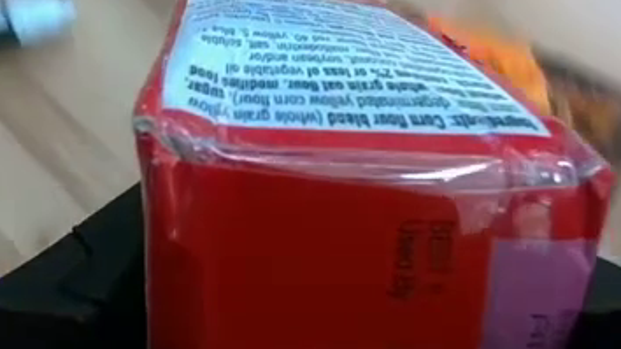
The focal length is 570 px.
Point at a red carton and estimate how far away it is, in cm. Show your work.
Location: (369, 200)
Opposite edges: (142, 191), (609, 191)
Span in pixels = 609 − 142 = 467 px
Physical span ≈ 4.3 cm
Distance = focal length × physical span / span in pixels = 570 × 4.3 / 467 = 5.2 cm
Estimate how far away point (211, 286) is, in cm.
5.3
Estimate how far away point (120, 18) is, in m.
0.250
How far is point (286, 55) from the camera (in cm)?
7.5
